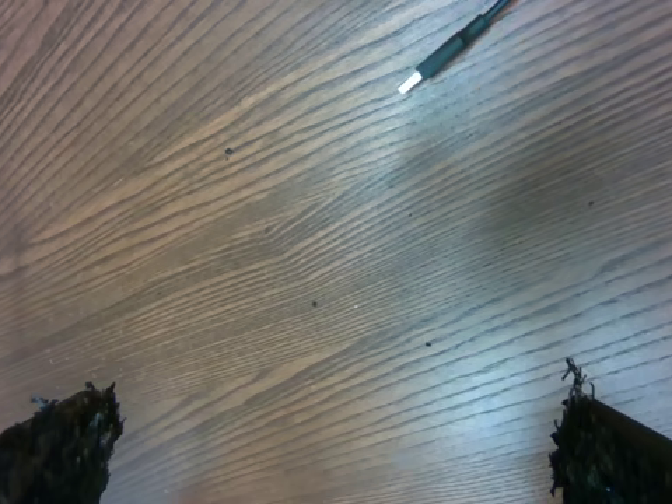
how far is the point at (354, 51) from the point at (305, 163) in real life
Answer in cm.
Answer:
They're about 6.6cm apart.
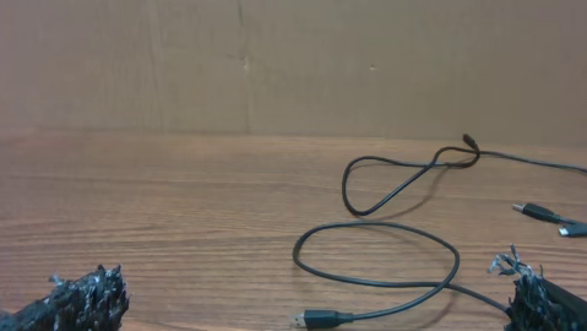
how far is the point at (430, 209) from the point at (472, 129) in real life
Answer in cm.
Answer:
They're about 22.0cm apart.
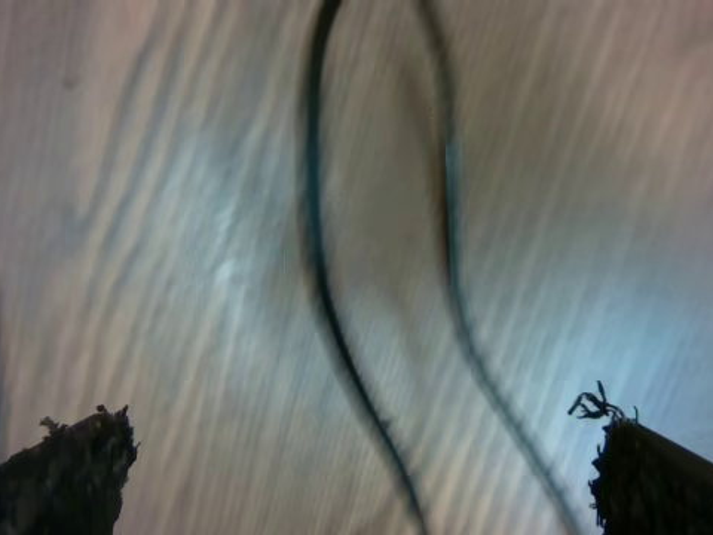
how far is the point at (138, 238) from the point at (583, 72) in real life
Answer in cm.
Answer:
They're about 19.0cm apart.
